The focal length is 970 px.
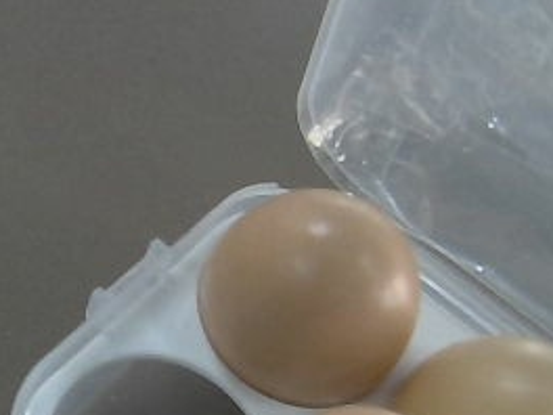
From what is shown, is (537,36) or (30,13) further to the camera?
(30,13)

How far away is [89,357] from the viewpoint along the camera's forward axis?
182 mm

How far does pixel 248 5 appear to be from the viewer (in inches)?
12.65

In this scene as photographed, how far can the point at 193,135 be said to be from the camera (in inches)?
10.83

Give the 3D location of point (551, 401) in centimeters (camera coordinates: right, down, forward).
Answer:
(4.7, 3.4, 17.5)

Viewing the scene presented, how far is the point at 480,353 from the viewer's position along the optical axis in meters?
0.186

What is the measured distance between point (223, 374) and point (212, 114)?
0.112 metres

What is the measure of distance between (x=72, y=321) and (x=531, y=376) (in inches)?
3.99

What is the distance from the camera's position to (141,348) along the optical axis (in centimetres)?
18.6

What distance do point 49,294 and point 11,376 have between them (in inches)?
0.95

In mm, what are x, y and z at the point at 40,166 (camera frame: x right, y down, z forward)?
(-61, -11, 248)

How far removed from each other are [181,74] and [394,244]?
0.394ft

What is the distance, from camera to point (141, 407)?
0.702 feet

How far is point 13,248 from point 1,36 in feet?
0.244

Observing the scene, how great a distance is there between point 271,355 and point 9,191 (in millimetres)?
94

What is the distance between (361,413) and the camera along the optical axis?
0.539 ft

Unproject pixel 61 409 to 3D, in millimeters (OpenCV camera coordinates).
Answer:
(-41, 39, 183)

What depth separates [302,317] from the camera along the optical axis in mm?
180

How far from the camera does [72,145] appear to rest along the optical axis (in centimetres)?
25.6
